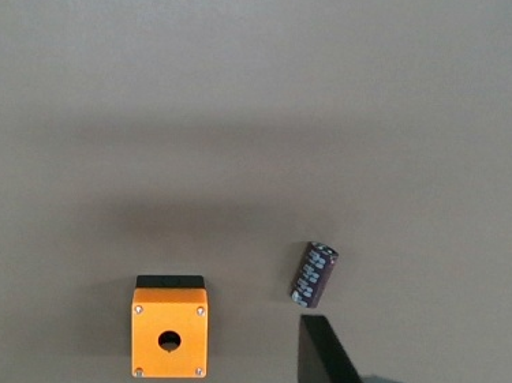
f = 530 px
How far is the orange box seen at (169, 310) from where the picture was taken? 50 centimeters
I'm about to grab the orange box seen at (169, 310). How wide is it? 7 centimeters
